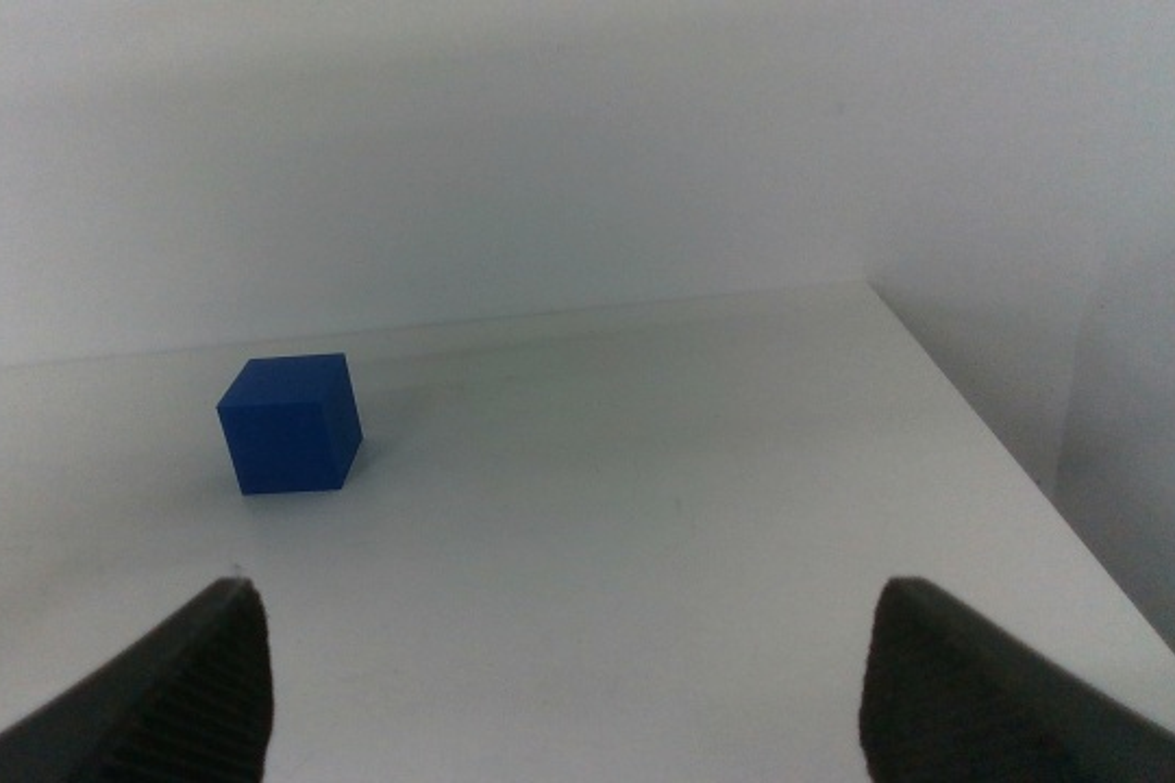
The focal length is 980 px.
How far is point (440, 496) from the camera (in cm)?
47.5
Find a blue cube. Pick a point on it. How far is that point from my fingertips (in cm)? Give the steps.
Where the fingertips would meet: at (570, 651), depth: about 11.9 cm
Blue cube: at (286, 409), depth: about 46.3 cm
Forward = object depth - fingertip depth = 46.3 - 11.9 = 34.4 cm
Right of the fingertips: about -11.5 cm
Down from the fingertips: about -2.2 cm
Total distance = sqrt(forward^2 + right^2 + down^2) = sqrt(34.4^2 + (-11.5)^2 + (-2.2)^2) = 36.3 cm
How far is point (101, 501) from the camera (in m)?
0.500
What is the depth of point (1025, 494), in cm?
43.4
